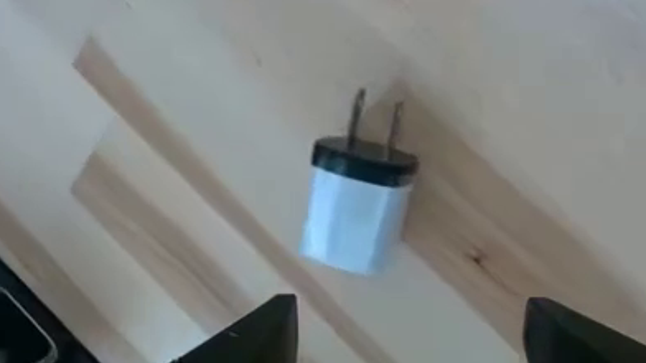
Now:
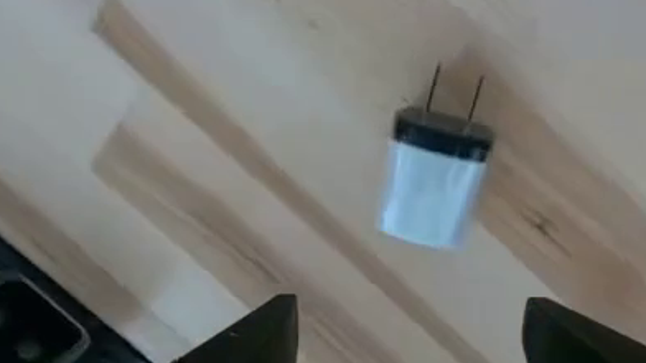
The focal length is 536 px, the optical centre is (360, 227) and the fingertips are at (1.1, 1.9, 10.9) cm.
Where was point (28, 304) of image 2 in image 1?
[3, 314]
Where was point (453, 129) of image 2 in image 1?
[372, 155]
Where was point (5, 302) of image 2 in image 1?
out of view
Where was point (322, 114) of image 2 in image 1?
[266, 145]
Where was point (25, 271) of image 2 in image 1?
[11, 287]
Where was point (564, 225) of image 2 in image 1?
[500, 257]
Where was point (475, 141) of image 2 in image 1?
[392, 167]
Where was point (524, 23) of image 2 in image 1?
[449, 53]
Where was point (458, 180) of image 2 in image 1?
[375, 206]
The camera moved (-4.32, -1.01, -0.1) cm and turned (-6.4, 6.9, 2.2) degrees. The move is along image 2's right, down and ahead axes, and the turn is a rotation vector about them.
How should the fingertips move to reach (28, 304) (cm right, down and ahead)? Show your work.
Match in image 1: (3, 314)
Lens distortion: small
With the camera's turn undone = (3, 314) rotated by (6.4, -6.9, -2.2) degrees = (-90, 275)
Parallax in x = -90 - 28 = -118 px
Pixels from centre = -90 - 360 = -450 px
Depth = (focal length * move right - pixels from centre * move ahead) / parallax = (536 * (-4.32) - (-450) * (-0.1)) / (-118) = (-2315.52 - 45) / (-118) = -2360.52 / (-118) = 20.0 cm
Right of the camera = (x - centre x) * depth / focal length = (28 - 360) * 20.0 / 536 = -12.4 cm
Down from the camera = (y - centre y) * depth / focal length = (304 - 227) * 20.0 / 536 = 2.9 cm
From the fingertips = (right, down, depth) - fingertips = (-12.4, 2.9, 20.0) - (1.1, 1.9, 10.9) = (-13.5, 1.0, 9.1) cm
Between the fingers? no
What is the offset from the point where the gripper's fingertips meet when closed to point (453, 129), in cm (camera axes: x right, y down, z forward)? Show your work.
Match in image 1: (372, 155)
Lens distortion: small
With the camera's turn undone = (372, 155) rotated by (6.4, -6.9, -2.2) degrees = (303, 93)
Parallax in x = 303 - 453 = -150 px
Pixels from centre = 303 - 360 = -57 px
Depth = (focal length * move right - pixels from centre * move ahead) / parallax = (536 * (-4.32) - (-57) * (-0.1)) / (-150) = (-2315.52 - 5.7) / (-150) = -2321.22 / (-150) = 15.5 cm
Right of the camera = (x - centre x) * depth / focal length = (453 - 360) * 15.5 / 536 = 2.7 cm
Down from the camera = (y - centre y) * depth / focal length = (129 - 227) * 15.5 / 536 = -2.8 cm
From the fingertips = (right, down, depth) - fingertips = (2.7, -2.8, 15.5) - (1.1, 1.9, 10.9) = (1.6, -4.7, 4.6) cm
Between the fingers? no
